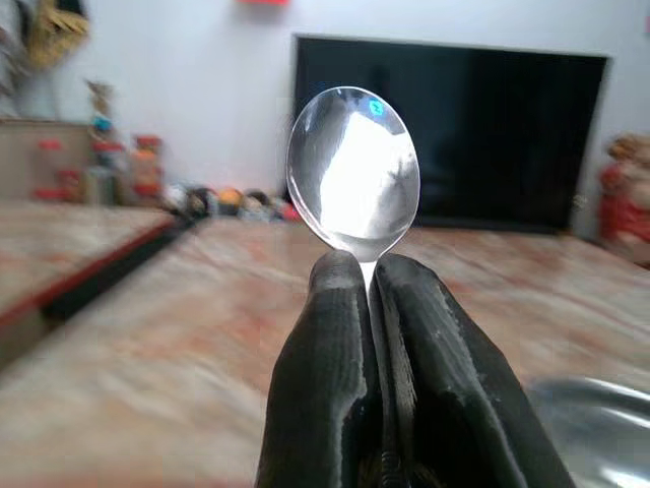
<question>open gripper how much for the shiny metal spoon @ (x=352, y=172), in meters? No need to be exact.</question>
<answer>0.05 m</answer>
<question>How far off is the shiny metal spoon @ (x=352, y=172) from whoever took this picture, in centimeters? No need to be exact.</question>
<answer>12 cm</answer>
